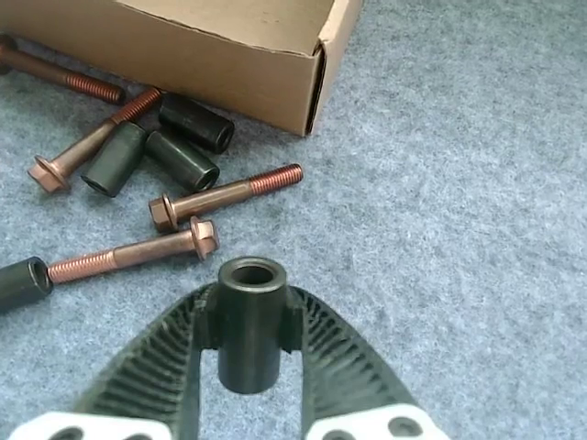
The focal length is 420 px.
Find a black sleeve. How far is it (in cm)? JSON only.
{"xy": [249, 316], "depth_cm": 10.9}
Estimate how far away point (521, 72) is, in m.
0.243
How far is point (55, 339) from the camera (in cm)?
17.7
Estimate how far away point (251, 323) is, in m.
0.110
